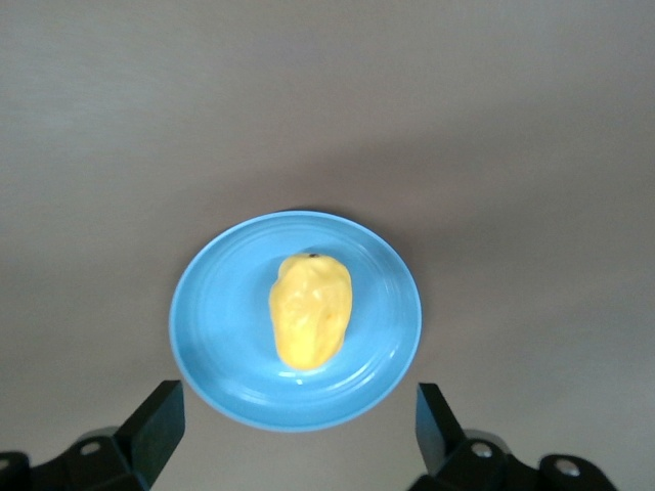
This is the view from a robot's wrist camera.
I need the width of the blue plate at pixel x=221, y=326. -> Roughly 19.4cm.
Camera-to-blue plate at pixel x=221, y=326 range? -> The camera is 32.1cm from the blue plate at pixel x=221, y=326.
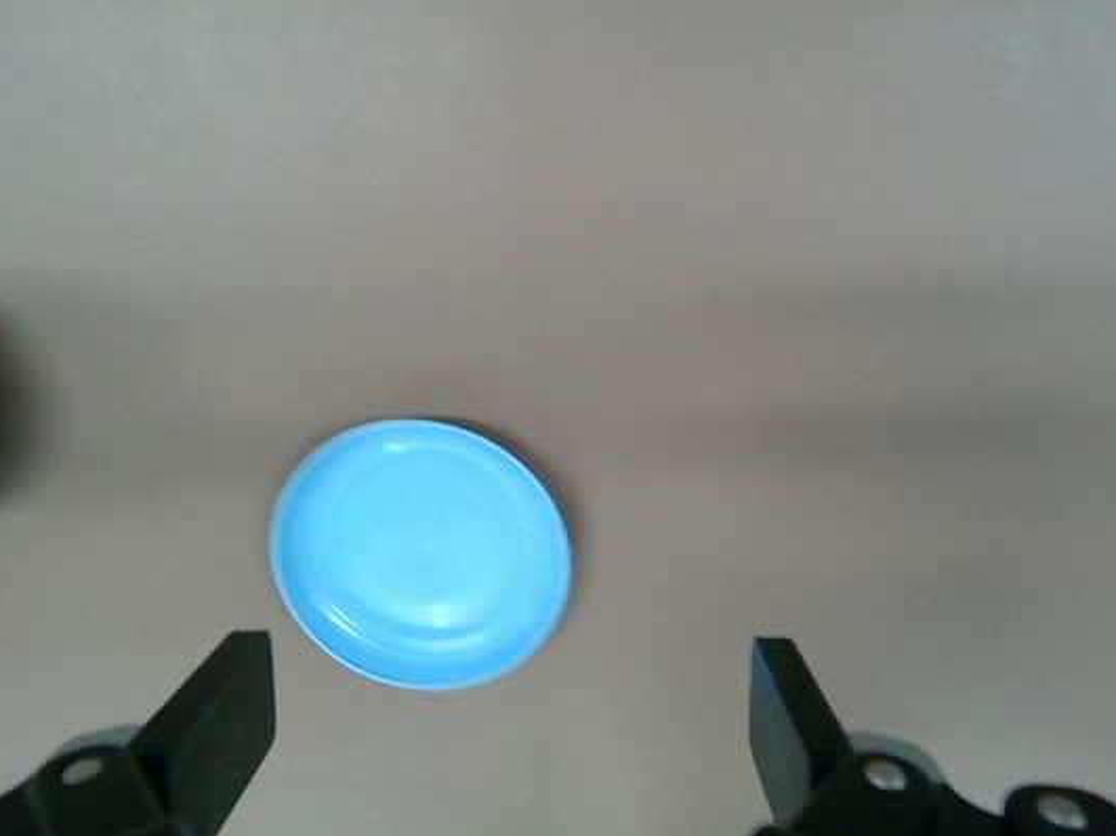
Camera-to-blue plate at pixel x=421, y=542 range? -> The camera is 55.3cm from the blue plate at pixel x=421, y=542.
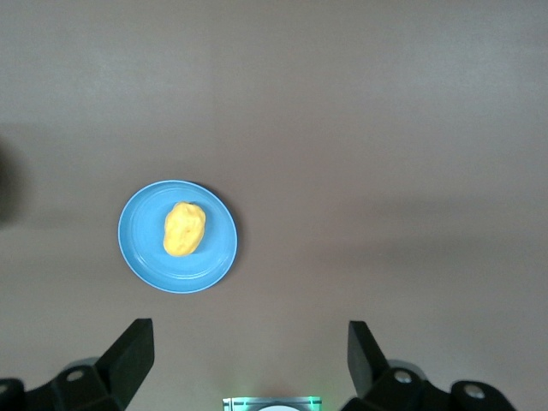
Camera-to-blue plate at pixel x=193, y=273 range? -> The camera is 57.8cm from the blue plate at pixel x=193, y=273.
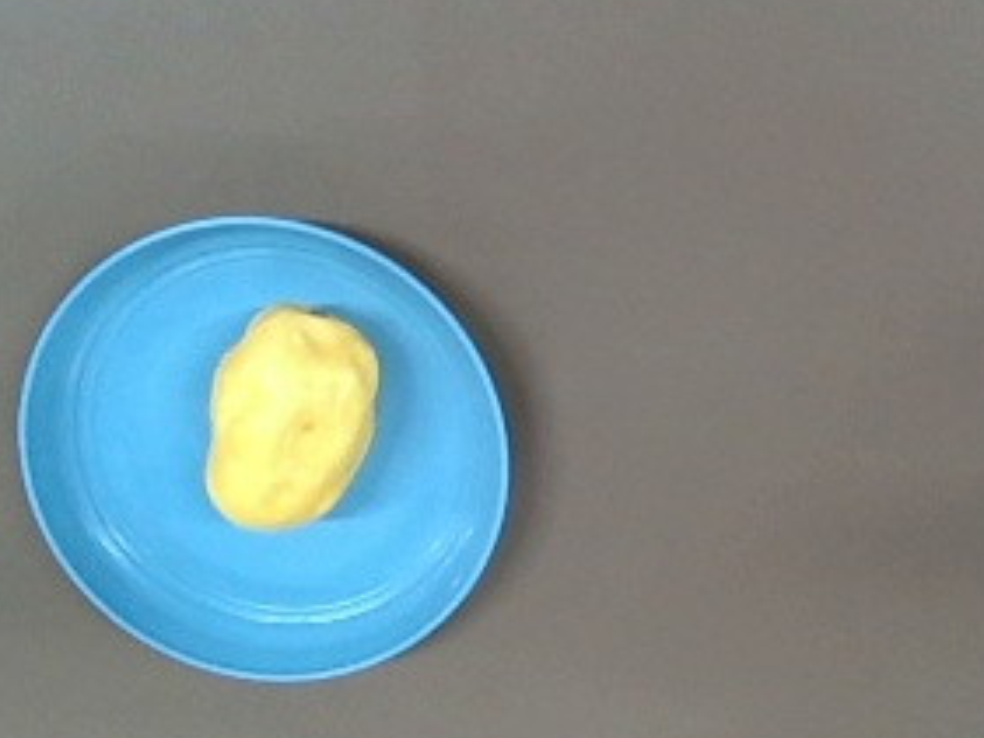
Camera-to-blue plate at pixel x=313, y=603 range? -> The camera is 57.7cm from the blue plate at pixel x=313, y=603.
